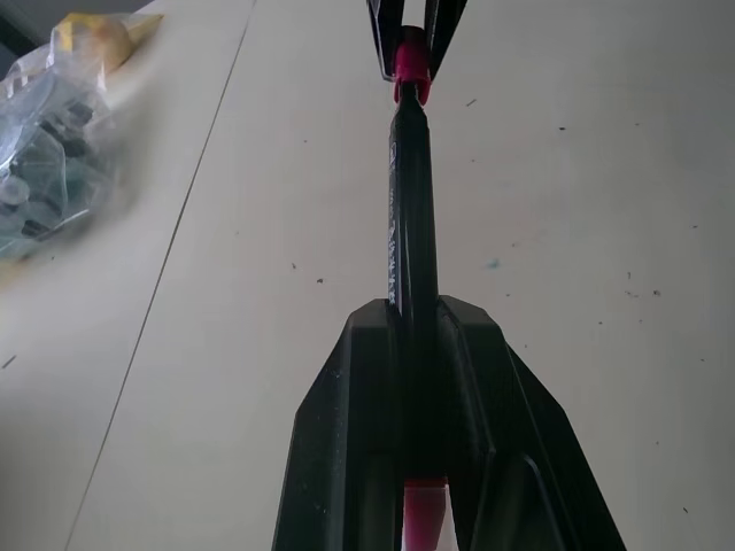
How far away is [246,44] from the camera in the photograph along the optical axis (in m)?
0.40

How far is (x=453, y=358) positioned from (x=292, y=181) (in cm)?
20.9

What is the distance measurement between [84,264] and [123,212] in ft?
0.15

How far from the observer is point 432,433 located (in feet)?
0.25

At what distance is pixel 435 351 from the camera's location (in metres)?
0.08

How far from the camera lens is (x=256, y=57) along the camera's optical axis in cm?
37.1

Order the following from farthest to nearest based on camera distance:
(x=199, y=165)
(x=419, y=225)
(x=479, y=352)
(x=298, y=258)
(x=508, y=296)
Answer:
(x=199, y=165) → (x=298, y=258) → (x=508, y=296) → (x=419, y=225) → (x=479, y=352)

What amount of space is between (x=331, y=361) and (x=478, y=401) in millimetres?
24

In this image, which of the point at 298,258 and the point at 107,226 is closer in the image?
the point at 298,258

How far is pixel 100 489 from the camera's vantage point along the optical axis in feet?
0.69

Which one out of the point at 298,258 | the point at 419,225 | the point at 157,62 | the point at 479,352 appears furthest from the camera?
the point at 157,62

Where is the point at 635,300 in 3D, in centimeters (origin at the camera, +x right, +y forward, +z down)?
(8.8, 14.7, 0.7)

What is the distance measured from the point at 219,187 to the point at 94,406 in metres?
0.15

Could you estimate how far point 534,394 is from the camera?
66mm

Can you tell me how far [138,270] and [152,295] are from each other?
33 millimetres

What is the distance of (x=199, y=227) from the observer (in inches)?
11.19

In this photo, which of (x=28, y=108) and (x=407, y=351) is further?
(x=28, y=108)

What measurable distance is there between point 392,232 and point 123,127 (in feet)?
1.34

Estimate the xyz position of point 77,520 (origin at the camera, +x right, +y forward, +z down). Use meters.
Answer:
(-0.136, 0.209, 0.114)

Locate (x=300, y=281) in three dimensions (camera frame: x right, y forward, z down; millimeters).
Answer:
(-32, 219, 2)

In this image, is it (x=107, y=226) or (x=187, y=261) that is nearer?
(x=187, y=261)

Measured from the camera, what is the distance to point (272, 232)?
24.8 centimetres

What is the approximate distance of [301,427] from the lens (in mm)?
64
